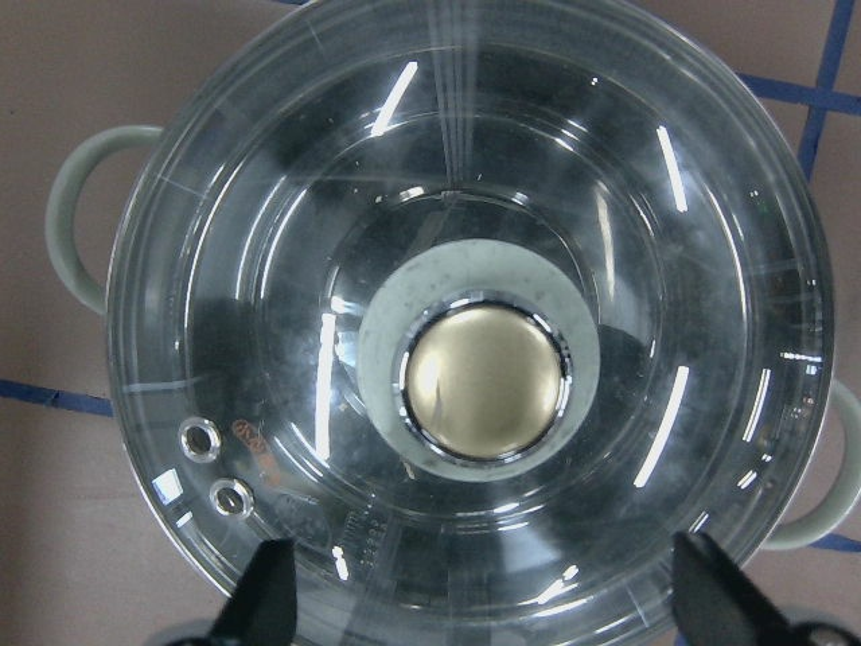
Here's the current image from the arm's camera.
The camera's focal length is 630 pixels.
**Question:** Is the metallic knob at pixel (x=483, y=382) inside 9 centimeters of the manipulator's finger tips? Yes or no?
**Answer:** yes

